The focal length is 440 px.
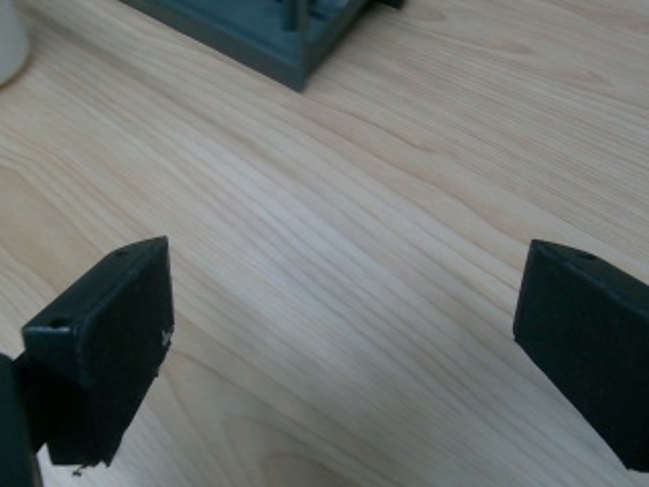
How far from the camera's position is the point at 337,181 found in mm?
176

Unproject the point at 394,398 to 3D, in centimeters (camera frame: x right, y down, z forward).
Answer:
(2.0, 4.5, 13.0)

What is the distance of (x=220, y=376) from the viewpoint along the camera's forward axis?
0.132 m

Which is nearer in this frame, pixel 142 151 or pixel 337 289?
pixel 337 289

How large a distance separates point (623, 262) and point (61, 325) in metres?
0.174

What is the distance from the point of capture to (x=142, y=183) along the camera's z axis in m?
0.172

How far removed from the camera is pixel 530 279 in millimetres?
91

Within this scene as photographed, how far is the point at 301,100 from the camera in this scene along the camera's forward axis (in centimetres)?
20.3

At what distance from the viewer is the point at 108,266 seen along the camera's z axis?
0.251 ft

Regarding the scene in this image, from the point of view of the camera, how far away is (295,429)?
124 mm

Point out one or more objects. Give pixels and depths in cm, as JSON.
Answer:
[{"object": "basket", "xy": [276, 35], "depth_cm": 20.3}]

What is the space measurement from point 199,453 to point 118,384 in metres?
0.061

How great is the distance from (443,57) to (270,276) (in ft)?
0.489

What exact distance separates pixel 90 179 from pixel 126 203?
2.2 cm

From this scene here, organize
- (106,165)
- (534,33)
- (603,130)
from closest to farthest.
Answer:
(106,165) < (603,130) < (534,33)

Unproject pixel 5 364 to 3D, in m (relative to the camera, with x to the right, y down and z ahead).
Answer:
(-0.044, 0.017, 0.058)

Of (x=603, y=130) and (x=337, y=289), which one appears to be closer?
(x=337, y=289)

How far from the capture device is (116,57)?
0.715 feet
